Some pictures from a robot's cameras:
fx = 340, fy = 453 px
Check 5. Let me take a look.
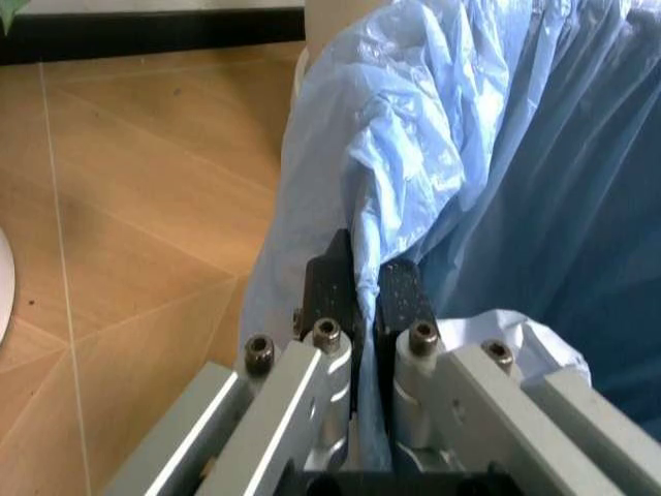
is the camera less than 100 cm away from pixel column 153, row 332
yep
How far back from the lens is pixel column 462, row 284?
Maybe 24.2 cm.
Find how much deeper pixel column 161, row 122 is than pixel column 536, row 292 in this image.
35.0 cm, approximately.
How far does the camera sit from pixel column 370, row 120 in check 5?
It's 11.4 cm away.
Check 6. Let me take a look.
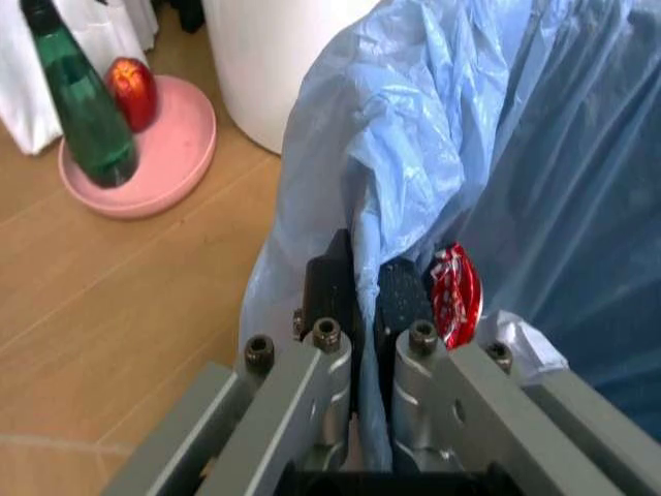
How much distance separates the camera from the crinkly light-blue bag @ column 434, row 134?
The depth is 12.7 cm.
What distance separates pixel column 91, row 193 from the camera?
Around 45.1 cm.
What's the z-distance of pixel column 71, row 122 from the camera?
Somewhere near 40.3 cm.
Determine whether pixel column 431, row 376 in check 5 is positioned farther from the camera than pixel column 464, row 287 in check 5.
nope
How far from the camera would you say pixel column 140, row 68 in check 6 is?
Estimated at 47.0 cm.
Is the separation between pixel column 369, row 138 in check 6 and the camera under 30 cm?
yep
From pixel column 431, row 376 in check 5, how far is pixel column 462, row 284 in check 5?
17.5 cm or so.
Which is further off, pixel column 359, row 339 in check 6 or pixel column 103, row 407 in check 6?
Pixel column 103, row 407 in check 6 is the farther one.
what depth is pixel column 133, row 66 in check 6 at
The depth is 46.3 cm.
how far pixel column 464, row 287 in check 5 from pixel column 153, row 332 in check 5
About 36.9 cm apart.
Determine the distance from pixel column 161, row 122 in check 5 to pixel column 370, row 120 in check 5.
It's about 58.6 cm.
